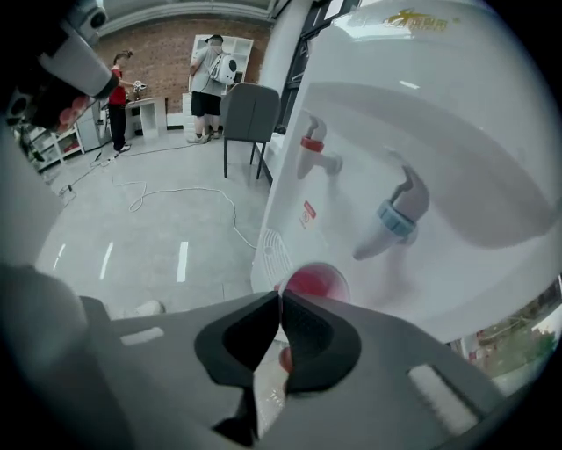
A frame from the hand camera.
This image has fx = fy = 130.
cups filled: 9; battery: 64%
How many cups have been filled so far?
9 cups have been filled so far.
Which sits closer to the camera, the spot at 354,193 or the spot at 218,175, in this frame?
spot at 354,193
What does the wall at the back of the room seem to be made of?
The back wall seems to be made of brick.
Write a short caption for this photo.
Robot gripper at a water dispenser
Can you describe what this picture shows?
A fisheye view past a dark two-fingered gripper shows a white water dispenser with two taps close by, with two people, a chair and white cables on a shiny floor in the room behind.
